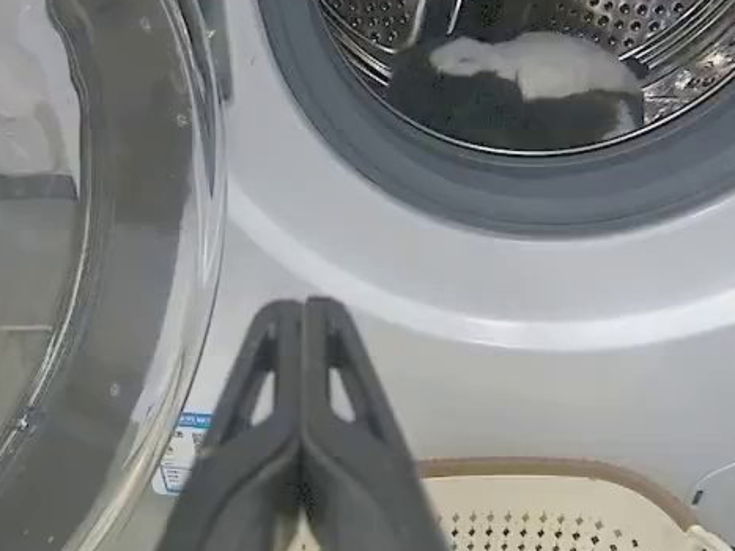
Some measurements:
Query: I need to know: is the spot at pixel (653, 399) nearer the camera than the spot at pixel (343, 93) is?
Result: No
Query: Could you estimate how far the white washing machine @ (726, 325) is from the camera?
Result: 19.8 in
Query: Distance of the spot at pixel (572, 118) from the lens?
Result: 22.8 in
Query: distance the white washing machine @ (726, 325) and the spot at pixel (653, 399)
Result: 3.0 in
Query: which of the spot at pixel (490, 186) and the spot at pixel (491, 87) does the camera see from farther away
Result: The spot at pixel (491, 87)
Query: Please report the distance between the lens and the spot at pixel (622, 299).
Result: 20.4 in
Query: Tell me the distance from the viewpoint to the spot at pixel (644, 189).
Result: 18.7 in
